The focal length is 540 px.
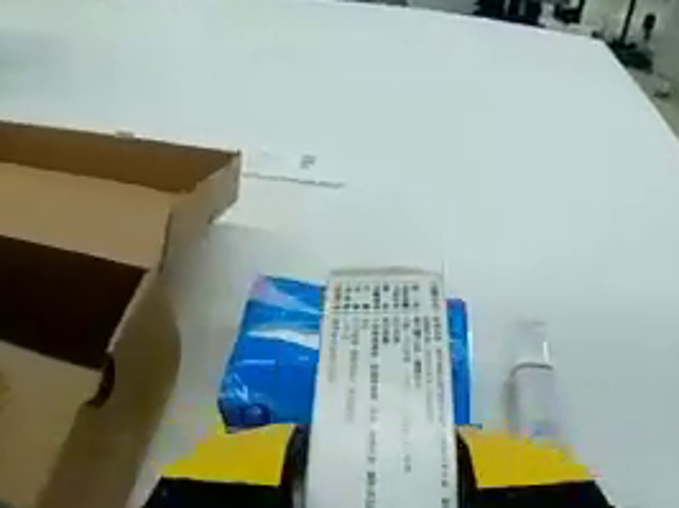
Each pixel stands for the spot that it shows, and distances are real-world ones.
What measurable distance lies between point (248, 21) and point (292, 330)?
0.71 metres

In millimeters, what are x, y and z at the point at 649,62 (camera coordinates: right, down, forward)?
(2014, -1195, 2911)

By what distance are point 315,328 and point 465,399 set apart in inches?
3.61

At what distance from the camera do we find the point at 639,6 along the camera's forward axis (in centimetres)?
323.9

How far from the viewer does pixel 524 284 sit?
42.0 cm

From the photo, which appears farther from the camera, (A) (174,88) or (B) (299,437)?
(A) (174,88)

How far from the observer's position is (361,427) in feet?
0.32

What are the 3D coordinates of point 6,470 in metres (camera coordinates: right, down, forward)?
(-0.205, 0.140, 0.268)

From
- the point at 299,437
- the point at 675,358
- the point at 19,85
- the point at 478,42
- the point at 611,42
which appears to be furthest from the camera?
the point at 611,42

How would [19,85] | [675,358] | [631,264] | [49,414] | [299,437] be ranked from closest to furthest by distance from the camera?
[299,437], [49,414], [675,358], [631,264], [19,85]

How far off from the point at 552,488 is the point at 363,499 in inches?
1.30

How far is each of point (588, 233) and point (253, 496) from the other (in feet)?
1.53

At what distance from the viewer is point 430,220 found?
47.5cm

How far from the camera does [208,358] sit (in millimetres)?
353

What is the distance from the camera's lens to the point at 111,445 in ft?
0.81

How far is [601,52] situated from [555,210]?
1.894 ft

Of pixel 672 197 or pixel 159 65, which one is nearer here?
pixel 672 197

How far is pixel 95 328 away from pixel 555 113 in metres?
0.60

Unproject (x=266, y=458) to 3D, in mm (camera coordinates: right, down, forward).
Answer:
(-13, 38, 94)

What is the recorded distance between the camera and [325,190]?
499mm

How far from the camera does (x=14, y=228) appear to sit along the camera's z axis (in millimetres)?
306

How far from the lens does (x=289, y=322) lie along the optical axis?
0.997 feet

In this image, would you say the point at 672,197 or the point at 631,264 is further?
the point at 672,197
